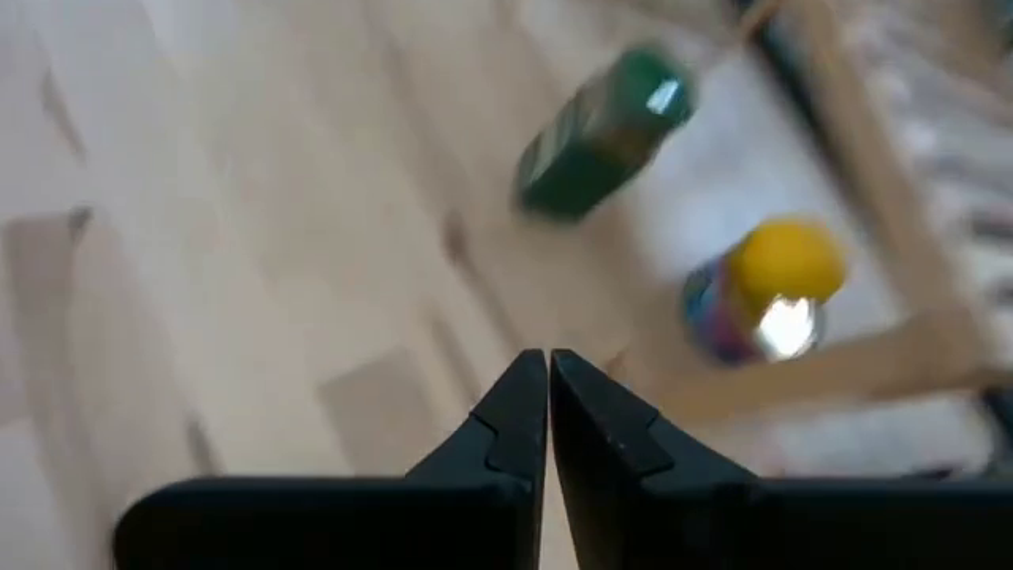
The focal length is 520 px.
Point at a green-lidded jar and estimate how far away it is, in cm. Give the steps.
Position in the image: (589, 152)
Endpoints: (534, 211), (673, 61)
Size in the image = sqrt((673 - 534)**2 + (211 - 61)**2) = 205 px
Actual size ~ 10.6 cm
Depth = focal length * actual size / size in the image = 520 * 10.6 / 205 = 26.9 cm
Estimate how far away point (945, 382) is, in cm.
16.6
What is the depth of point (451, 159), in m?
0.301
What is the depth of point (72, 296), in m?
0.193
